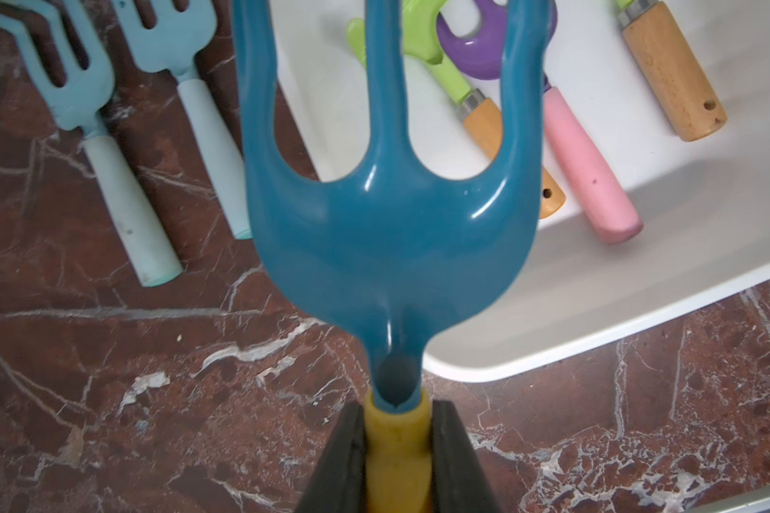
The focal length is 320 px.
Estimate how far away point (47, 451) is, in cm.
26.8
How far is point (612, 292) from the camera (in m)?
0.186
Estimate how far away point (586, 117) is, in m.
0.214
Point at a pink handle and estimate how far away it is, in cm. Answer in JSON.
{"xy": [613, 215], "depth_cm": 19.9}
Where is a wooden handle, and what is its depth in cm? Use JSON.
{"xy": [654, 36], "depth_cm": 18.9}
